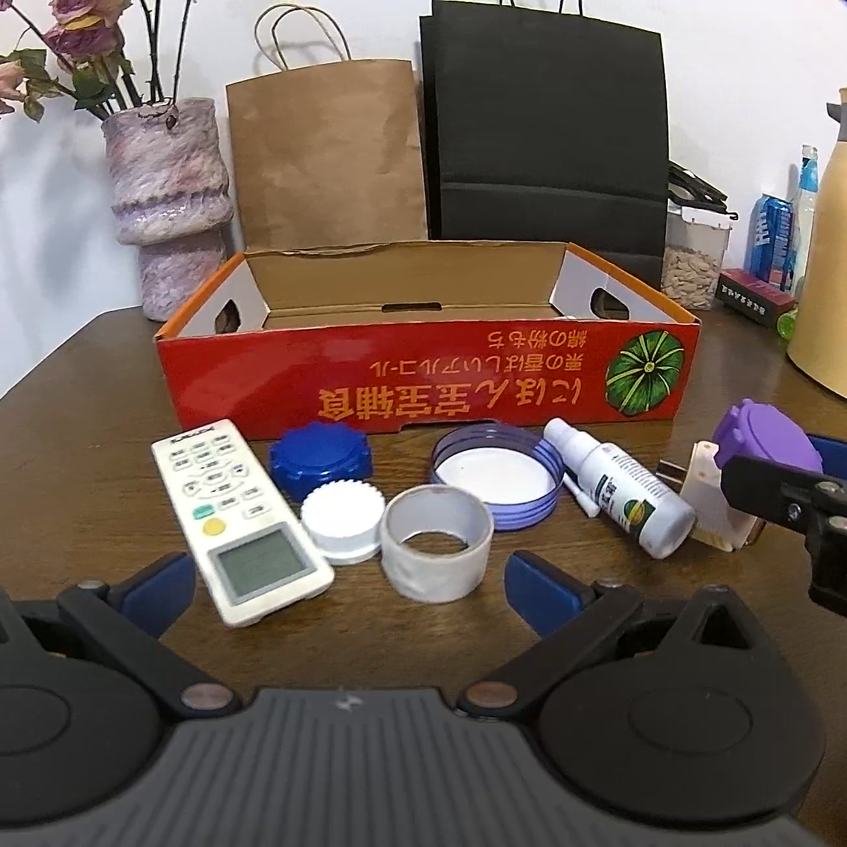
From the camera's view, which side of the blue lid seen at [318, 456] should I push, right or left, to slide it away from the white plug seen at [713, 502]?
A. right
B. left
A. right
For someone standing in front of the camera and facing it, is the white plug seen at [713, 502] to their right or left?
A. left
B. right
A. left
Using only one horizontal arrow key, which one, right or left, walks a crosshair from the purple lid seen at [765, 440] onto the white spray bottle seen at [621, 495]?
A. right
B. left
B. left
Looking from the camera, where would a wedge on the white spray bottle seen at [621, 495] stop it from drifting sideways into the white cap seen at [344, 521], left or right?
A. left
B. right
A. left
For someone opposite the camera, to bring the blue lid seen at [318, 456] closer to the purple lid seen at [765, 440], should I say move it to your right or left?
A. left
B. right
A. left
